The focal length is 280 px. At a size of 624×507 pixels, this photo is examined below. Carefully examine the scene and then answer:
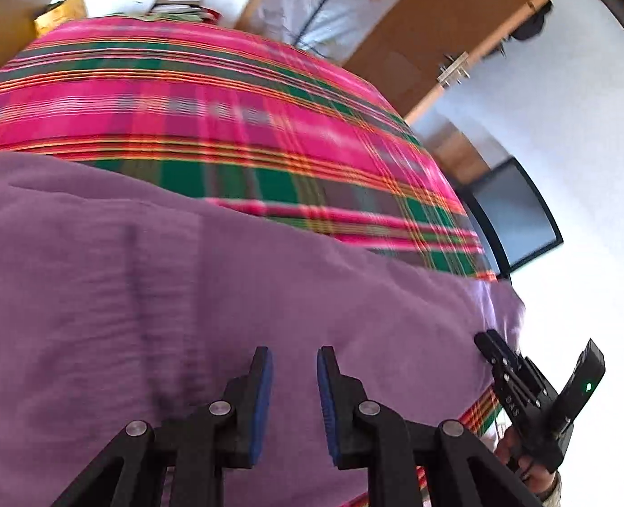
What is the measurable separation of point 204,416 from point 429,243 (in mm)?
299

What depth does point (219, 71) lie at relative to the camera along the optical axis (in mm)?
276

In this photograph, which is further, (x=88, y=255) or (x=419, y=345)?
(x=419, y=345)

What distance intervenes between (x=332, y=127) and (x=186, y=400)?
12.67 inches

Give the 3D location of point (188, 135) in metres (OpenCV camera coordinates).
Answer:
(-0.096, -0.098, 0.196)

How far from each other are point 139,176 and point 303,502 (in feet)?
0.703

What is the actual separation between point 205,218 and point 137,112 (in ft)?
0.451

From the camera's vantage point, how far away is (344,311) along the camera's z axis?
17.5 cm

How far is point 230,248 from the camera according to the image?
14.6 cm

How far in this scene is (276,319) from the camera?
0.475 ft

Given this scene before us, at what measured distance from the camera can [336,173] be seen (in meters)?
0.271

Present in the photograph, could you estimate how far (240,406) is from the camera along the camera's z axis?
0.074 metres

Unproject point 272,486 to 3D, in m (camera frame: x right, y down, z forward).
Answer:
(-0.017, 0.106, 0.096)

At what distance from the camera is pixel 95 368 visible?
0.079m

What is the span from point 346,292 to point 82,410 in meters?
0.162

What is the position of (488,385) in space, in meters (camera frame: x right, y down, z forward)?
(0.193, 0.134, 0.233)

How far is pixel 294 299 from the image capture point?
158 mm

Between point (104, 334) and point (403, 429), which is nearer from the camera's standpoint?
point (403, 429)

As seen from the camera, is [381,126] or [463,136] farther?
[463,136]

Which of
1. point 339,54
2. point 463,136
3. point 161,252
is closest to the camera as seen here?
point 161,252

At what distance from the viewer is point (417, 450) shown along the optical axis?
58 millimetres

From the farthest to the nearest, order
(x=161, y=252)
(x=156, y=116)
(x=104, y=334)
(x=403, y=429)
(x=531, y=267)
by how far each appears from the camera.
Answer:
(x=531, y=267), (x=156, y=116), (x=161, y=252), (x=104, y=334), (x=403, y=429)

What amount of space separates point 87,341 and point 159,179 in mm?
117
